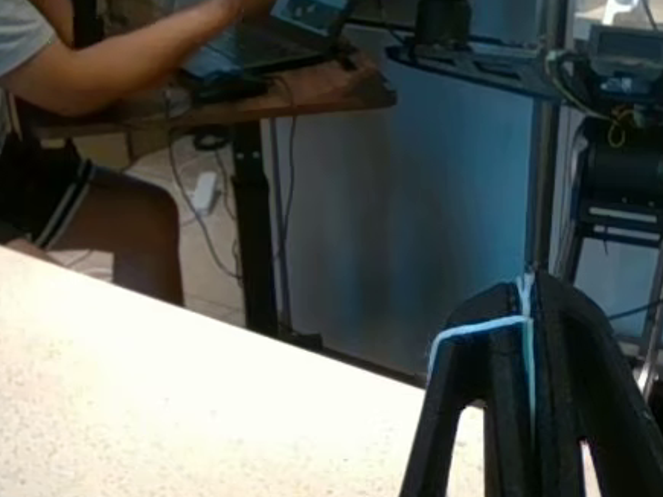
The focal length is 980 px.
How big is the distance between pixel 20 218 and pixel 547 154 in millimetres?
886

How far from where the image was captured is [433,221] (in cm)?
193.8

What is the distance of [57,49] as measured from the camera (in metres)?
1.383

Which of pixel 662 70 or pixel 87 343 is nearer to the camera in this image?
pixel 87 343

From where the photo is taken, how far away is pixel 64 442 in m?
0.628

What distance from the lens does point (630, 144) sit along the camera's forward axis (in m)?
1.344

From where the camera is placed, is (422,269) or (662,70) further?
(422,269)

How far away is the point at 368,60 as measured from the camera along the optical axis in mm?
1623

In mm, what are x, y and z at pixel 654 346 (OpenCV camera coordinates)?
(458, 138, 1347)

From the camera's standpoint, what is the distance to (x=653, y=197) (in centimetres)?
134.0

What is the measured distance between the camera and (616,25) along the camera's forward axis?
1380 millimetres

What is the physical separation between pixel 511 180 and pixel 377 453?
126.1 centimetres

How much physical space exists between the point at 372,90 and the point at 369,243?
62.5 centimetres

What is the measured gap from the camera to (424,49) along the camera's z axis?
1.507m

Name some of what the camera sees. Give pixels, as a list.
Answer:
- thin white string (485, 327)

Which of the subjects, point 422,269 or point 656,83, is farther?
point 422,269

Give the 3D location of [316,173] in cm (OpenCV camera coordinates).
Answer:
(-2.1, -15.0, 207.4)

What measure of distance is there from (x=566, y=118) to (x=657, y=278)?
49.3cm
